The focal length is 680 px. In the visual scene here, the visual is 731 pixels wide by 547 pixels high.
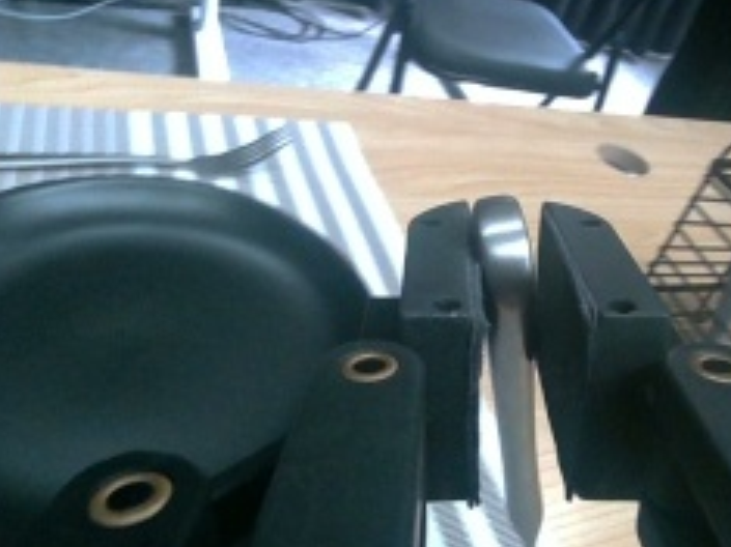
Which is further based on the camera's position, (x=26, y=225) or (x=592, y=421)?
(x=26, y=225)

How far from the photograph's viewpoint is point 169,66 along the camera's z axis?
5.749 feet

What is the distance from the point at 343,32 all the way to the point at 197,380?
1992 mm

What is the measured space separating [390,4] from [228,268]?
2004 mm

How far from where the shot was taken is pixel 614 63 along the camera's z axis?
1221mm

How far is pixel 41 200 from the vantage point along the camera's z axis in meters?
0.342

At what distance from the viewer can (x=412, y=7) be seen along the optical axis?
1.137 meters

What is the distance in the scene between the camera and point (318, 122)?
1.669 ft

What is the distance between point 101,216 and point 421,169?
0.226 meters

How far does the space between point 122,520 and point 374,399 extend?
0.077ft

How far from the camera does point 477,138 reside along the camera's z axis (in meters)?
0.548

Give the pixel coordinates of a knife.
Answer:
(505, 380)

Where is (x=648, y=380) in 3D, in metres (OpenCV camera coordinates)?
(0.032, 0.012, 0.074)

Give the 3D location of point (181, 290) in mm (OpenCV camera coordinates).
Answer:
(-89, 8, 345)

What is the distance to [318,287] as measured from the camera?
0.355 m

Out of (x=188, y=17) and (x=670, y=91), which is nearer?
(x=670, y=91)

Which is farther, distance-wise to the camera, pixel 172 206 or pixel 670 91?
pixel 670 91

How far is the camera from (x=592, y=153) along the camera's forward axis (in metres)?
0.574
